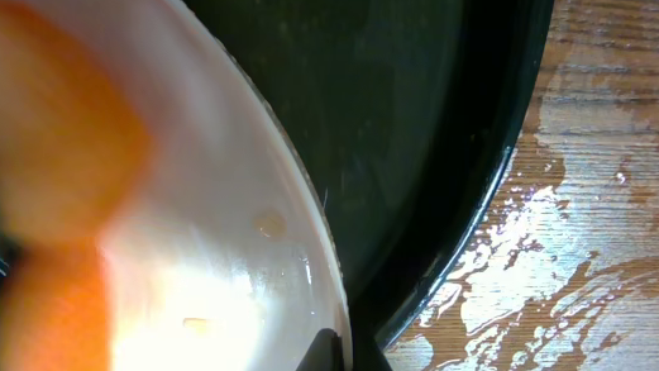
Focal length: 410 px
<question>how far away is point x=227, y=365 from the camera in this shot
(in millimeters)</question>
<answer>About 128 millimeters.</answer>
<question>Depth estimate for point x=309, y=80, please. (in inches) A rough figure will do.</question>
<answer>About 5 inches.</answer>
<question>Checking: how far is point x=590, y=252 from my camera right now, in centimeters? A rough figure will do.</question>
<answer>About 16 centimeters.</answer>
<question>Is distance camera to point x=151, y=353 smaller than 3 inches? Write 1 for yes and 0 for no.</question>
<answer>0</answer>
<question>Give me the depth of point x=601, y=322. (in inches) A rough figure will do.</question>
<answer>About 7 inches.</answer>
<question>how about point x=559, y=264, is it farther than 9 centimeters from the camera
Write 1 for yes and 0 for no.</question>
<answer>1</answer>
